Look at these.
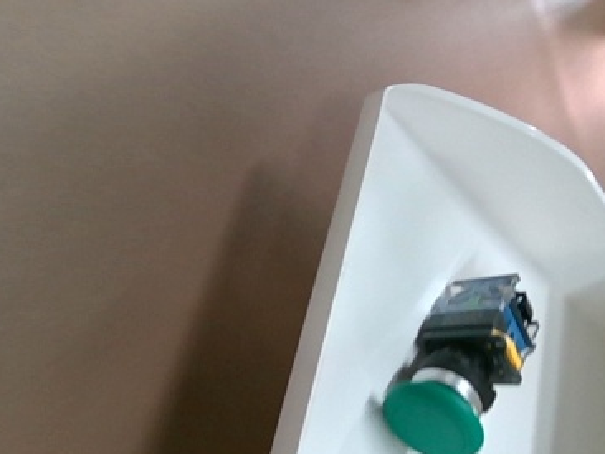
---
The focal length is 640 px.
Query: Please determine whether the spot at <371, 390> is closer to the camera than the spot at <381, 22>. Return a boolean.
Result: True
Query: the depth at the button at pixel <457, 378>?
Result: From where the picture was taken, the button at pixel <457, 378> is about 23.2cm away.
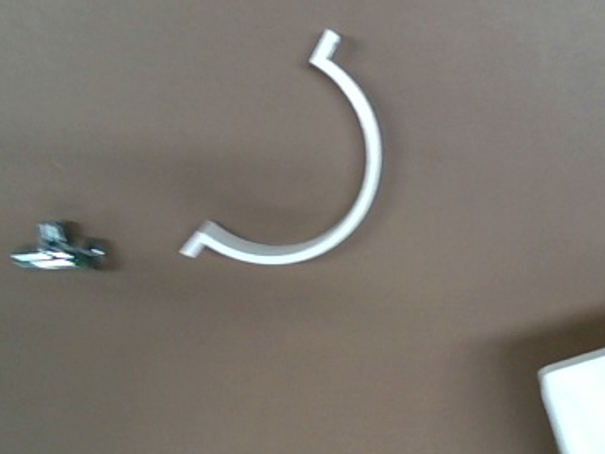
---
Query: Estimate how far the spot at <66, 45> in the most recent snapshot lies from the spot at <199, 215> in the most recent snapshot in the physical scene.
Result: In the real scene, the spot at <199, 215> in the most recent snapshot and the spot at <66, 45> in the most recent snapshot are separated by 15.2cm, point to point.
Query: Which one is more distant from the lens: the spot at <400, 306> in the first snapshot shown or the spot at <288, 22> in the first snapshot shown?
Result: In terms of distance to the camera, between the spot at <400, 306> in the first snapshot shown and the spot at <288, 22> in the first snapshot shown the larger belongs to the spot at <288, 22> in the first snapshot shown.
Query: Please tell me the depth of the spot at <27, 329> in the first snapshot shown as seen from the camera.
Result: The camera is separated from the spot at <27, 329> in the first snapshot shown by 23.0cm.
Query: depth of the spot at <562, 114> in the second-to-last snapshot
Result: The estimated depth of the spot at <562, 114> in the second-to-last snapshot from the camera is 67.2cm.
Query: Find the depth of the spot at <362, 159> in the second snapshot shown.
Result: Measured from the camera, the spot at <362, 159> in the second snapshot shown is 47.4cm away.
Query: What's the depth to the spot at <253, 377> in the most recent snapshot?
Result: The distance from the camera to the spot at <253, 377> in the most recent snapshot comes out to 52.7cm.
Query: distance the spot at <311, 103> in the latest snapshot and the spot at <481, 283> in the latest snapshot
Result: The spot at <481, 283> in the latest snapshot lies at a distance from the spot at <311, 103> in the latest snapshot of about 18.8cm.
